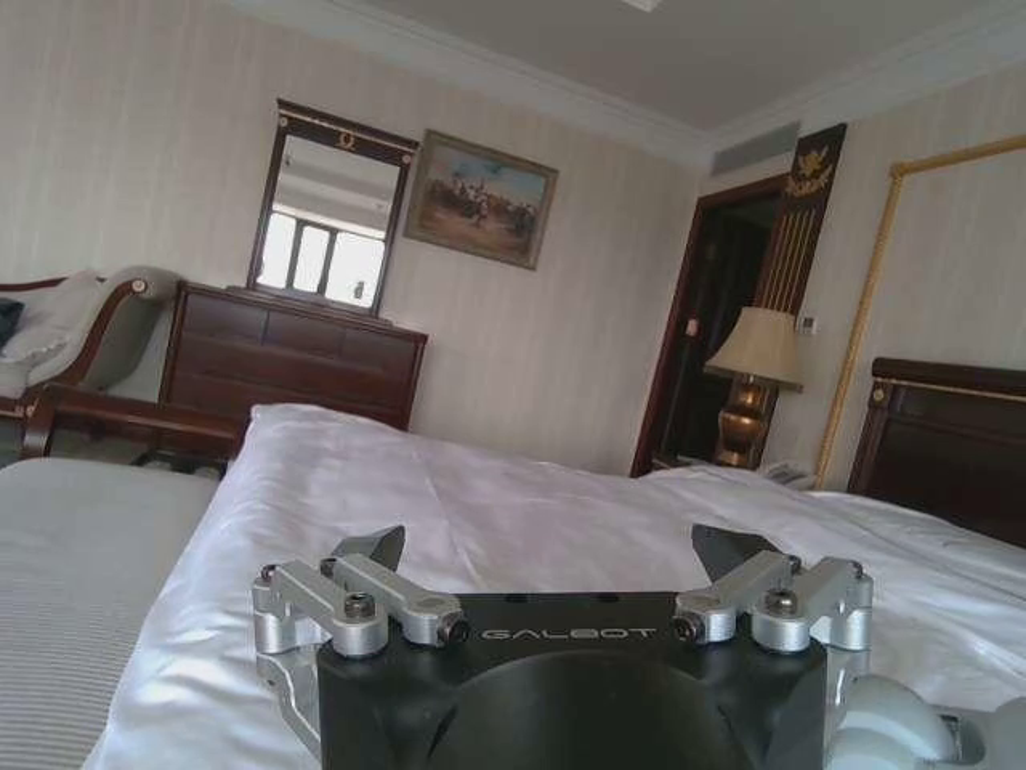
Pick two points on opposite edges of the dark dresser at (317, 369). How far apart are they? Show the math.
Real size ≈ 114.3 cm
Edge pixels: (171, 339), (414, 390)
Apparent size = √((414 − 171)² + (390 − 339)²) = 248 px
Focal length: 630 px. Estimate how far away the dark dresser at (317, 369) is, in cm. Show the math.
Distance from the camera = focal length × real size ÷ apparent size = 630 × 114.3 ÷ 248 = 290.4 cm
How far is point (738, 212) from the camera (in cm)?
386.1
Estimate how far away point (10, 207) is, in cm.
304.6
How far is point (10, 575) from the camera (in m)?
0.89
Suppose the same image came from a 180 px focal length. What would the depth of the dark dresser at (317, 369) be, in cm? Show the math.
Distance from the camera = focal length × real size ÷ apparent size = 180 × 114.3 ÷ 248 = 83.0 cm
